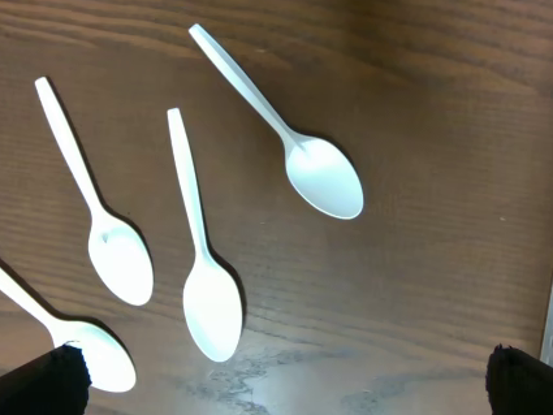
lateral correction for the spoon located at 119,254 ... left
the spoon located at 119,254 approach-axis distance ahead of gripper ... 173 millimetres
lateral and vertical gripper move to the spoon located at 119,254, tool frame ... left: 109 millimetres, down: 72 millimetres
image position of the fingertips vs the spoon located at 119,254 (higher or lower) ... lower
